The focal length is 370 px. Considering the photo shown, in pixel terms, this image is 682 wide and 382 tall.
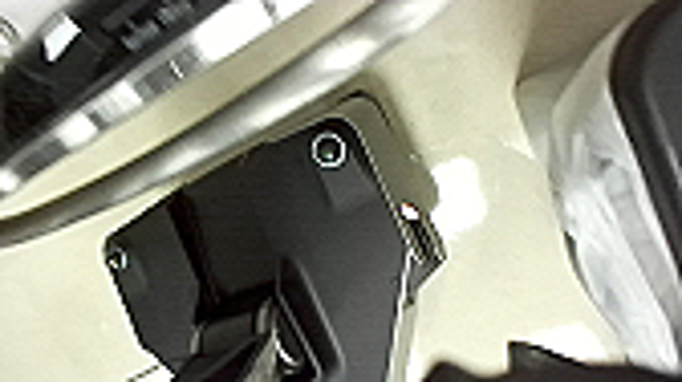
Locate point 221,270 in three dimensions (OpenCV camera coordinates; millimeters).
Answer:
(-236, 158, 730)

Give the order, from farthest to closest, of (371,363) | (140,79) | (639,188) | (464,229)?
(464,229)
(371,363)
(639,188)
(140,79)

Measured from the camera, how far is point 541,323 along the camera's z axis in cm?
82.7

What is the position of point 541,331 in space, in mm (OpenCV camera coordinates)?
(457, 319, 832)

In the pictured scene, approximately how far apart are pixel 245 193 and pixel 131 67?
503mm

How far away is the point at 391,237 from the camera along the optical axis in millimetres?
565

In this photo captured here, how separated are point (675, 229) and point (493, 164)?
1.743 feet

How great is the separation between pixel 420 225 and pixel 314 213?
6.98 inches

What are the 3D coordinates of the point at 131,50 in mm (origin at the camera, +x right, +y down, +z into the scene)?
(-114, -77, 201)

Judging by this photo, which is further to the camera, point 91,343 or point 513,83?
point 91,343

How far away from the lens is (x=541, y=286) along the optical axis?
0.81 m

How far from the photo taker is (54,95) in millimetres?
224

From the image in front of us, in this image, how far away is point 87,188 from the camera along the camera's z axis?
7.30 inches

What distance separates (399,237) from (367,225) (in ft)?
0.18

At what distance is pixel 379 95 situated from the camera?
796mm

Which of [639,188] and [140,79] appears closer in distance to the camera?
[140,79]

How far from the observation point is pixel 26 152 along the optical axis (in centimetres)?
23.2

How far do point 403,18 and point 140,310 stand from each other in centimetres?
84.2

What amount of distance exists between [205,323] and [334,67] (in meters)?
0.65

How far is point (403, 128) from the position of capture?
79.8 cm

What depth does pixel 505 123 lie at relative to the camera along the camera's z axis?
74.4 centimetres

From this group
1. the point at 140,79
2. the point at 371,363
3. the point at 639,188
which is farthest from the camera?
the point at 371,363
